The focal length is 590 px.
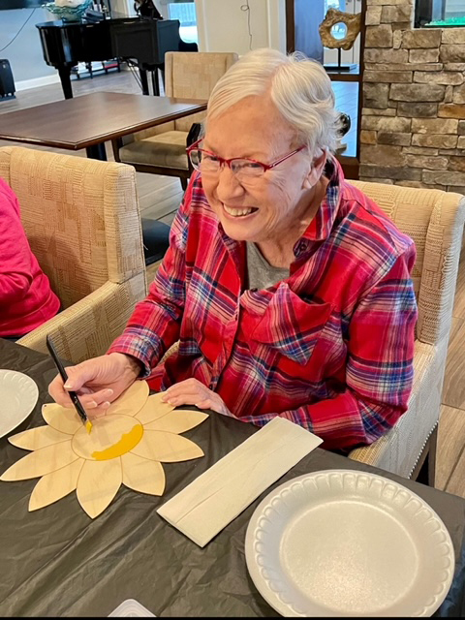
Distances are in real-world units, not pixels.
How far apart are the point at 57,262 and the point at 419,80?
2.36 m

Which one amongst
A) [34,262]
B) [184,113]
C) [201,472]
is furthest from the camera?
[184,113]

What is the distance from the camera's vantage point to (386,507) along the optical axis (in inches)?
29.3

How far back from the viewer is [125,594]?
669mm

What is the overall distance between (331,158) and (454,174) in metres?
2.51

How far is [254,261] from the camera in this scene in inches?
45.1

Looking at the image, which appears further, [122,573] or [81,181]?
[81,181]

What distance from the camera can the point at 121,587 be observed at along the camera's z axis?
0.68 meters

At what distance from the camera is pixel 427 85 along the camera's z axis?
3154 millimetres

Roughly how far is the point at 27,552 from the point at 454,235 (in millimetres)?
936

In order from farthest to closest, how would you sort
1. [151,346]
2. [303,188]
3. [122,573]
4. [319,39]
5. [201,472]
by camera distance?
1. [319,39]
2. [151,346]
3. [303,188]
4. [201,472]
5. [122,573]

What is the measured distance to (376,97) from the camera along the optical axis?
336 centimetres

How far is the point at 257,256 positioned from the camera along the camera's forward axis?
3.74ft

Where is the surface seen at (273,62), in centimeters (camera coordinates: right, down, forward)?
(7, -41, 96)

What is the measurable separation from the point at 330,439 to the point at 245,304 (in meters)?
0.29

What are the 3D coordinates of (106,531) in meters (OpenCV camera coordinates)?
(-0.16, 0.29, 0.76)

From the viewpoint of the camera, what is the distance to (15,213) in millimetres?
1541

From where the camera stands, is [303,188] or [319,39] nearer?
[303,188]

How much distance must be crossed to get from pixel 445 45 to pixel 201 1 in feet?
10.0

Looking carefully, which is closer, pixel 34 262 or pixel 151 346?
pixel 151 346

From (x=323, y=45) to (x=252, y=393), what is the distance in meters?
3.12

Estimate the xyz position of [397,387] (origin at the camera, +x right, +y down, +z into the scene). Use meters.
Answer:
(0.29, 0.14, 1.03)

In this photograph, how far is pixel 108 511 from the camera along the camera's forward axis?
784mm
